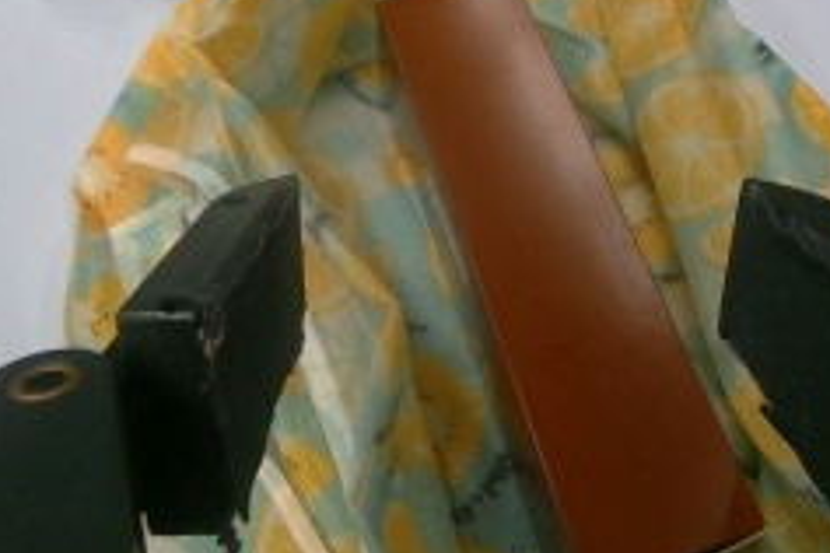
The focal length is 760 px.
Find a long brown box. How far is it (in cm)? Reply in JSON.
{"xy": [555, 288], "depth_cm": 21.1}
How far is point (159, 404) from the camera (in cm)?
6.9
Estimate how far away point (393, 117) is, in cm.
27.8
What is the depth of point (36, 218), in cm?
26.0
